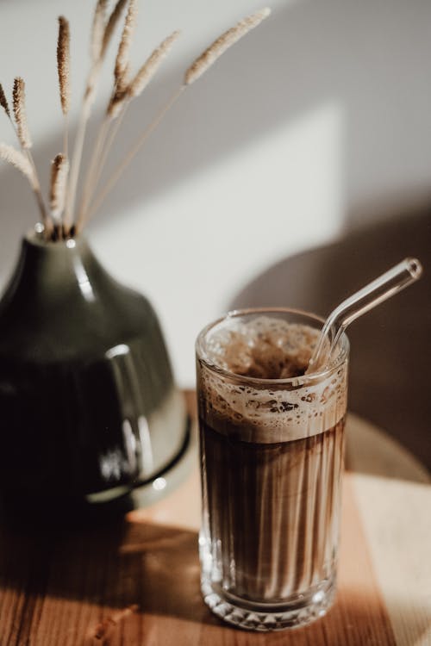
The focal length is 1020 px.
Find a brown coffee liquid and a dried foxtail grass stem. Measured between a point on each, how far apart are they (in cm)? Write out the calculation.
Brown coffee liquid: pixel (271, 512), depth ≈ 49.0 cm
Dried foxtail grass stem: pixel (187, 82), depth ≈ 49.8 cm
Offset across the image ≈ 21.3 cm
Depth offset = 49.8 - 49.0 = 0.8 cm
Distance = sqrt(offset across the image^2 + depth offset^2) = sqrt(21.3^2 + 0.8^2) = 21.3 cm
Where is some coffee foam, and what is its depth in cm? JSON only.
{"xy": [268, 363], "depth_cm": 50.8}
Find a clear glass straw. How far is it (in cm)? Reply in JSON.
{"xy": [362, 307], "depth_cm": 47.9}
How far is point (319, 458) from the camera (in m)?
0.49
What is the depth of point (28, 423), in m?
0.55
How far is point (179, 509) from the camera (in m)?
0.59
